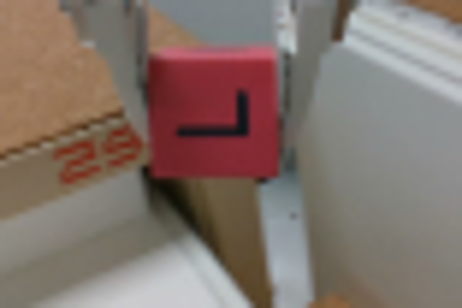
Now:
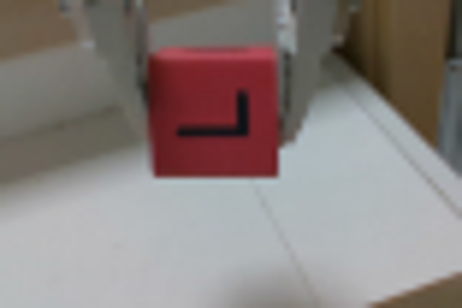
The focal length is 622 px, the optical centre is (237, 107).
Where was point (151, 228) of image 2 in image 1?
out of view
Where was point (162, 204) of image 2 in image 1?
out of view
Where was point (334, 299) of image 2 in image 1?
out of view
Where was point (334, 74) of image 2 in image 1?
[172, 232]
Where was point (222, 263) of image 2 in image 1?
out of view
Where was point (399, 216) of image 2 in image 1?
out of view
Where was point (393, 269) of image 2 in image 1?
out of view
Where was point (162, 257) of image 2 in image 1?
out of view
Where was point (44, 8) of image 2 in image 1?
out of view
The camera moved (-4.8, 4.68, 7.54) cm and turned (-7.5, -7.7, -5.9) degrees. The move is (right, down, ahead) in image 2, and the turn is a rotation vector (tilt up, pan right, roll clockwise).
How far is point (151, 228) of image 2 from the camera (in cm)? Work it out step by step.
Same point in image 1: out of view, so can't triangulate
Estimated depth: about 27.9 cm
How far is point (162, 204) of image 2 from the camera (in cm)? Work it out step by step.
Same point in image 1: out of view, so can't triangulate
Estimated depth: about 29.0 cm
